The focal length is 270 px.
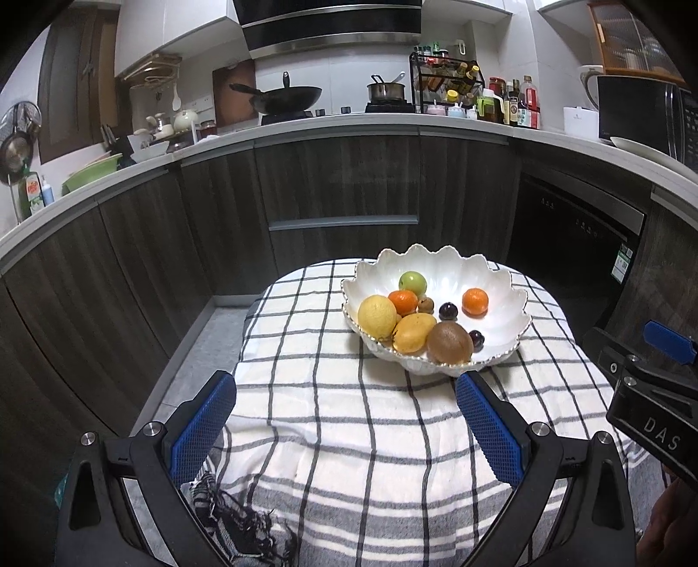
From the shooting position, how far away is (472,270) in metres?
0.45

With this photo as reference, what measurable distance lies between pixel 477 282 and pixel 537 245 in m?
0.55

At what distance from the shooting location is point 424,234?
1.01 m

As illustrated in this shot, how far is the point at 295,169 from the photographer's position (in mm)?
887

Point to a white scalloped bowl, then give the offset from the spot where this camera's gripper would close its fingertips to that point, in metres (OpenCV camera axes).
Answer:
(502, 279), offset (0.264, -0.063, 0.268)

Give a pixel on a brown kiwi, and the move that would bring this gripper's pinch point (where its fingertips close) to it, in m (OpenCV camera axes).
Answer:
[449, 343], offset (0.129, 0.023, 0.180)

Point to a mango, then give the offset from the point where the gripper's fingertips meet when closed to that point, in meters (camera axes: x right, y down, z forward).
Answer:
(413,333), offset (0.089, 0.013, 0.212)

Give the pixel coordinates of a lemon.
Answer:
[376,316]

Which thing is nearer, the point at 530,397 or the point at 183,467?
the point at 183,467

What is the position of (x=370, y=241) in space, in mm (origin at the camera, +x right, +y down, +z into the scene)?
(97, -218, 1040)

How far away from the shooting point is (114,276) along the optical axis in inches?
24.28

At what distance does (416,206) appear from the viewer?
0.94 meters

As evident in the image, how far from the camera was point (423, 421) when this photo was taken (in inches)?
10.91

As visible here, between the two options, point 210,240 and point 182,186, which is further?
point 210,240

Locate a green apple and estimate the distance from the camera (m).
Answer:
(412, 282), 0.430 m

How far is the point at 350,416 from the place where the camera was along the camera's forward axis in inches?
11.52

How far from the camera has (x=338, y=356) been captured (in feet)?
1.23

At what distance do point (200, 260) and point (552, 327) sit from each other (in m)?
1.32

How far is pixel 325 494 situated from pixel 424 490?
0.10 metres

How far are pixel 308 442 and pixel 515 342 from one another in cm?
26.9

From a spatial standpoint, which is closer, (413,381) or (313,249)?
(413,381)

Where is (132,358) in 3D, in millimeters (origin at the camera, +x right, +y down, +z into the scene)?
(-722, 210, 680)

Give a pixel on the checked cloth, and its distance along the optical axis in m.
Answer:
(349,415), 0.295 m
